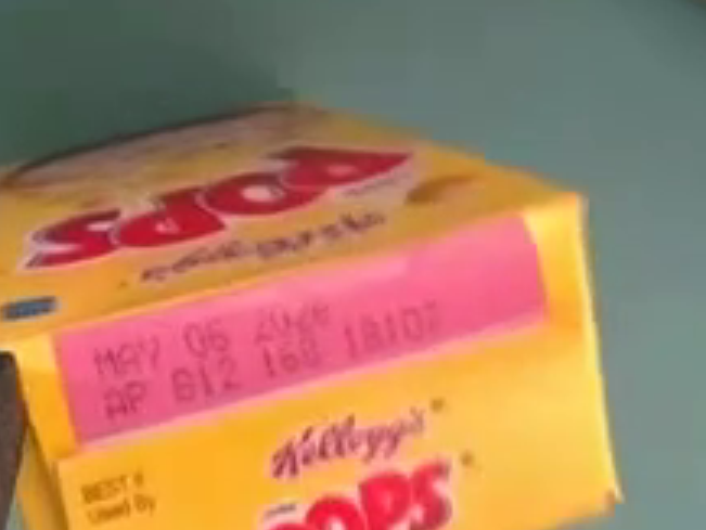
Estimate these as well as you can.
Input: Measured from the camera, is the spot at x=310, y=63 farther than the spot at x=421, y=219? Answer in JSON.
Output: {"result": true}
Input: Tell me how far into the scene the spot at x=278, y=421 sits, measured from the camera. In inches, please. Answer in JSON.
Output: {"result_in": 4.6}
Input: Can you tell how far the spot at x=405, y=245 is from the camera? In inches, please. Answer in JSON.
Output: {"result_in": 4.8}
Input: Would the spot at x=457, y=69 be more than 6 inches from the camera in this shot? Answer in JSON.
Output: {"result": true}
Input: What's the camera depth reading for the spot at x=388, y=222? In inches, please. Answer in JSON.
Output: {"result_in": 5.1}
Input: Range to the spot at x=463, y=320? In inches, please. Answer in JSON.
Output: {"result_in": 4.8}
